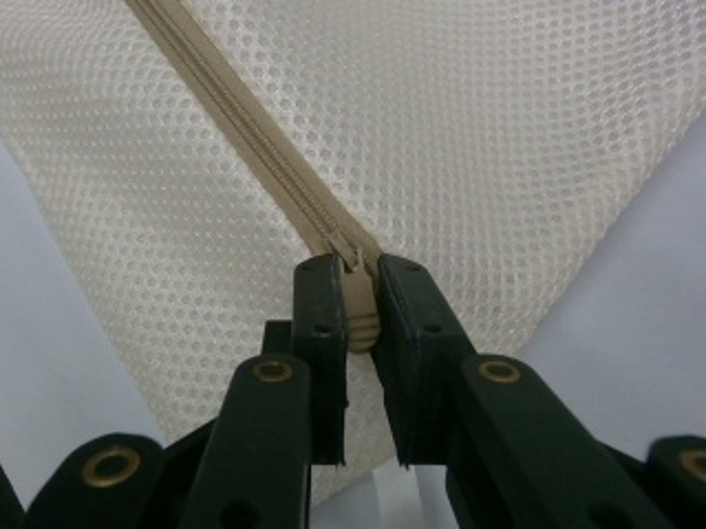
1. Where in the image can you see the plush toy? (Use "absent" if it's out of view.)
absent
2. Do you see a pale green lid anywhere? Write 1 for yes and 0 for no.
0
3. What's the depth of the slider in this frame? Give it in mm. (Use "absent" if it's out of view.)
Approx. 99 mm.
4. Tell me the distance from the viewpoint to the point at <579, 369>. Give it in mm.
Approx. 133 mm.
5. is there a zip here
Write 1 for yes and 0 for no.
1
